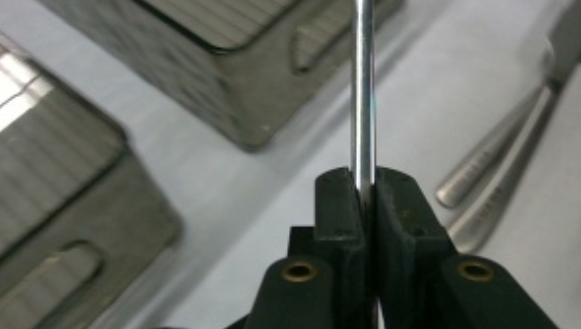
Along the camera's viewing axis, the surface at column 349, row 310 is 3.0 inches out.
Along the camera's viewing axis, the surface at column 8, row 316 is 5.6 inches out.
Along the camera's viewing axis, the surface at column 73, row 75 is 10.1 inches out.
Along the camera's viewing axis, the surface at column 298, row 241 is 3.5 inches out.
Along the camera's viewing axis, the surface at column 534, row 241 is 7.6 inches out.
Along the camera's viewing axis, the surface at column 457, row 294 is 2.4 inches out.
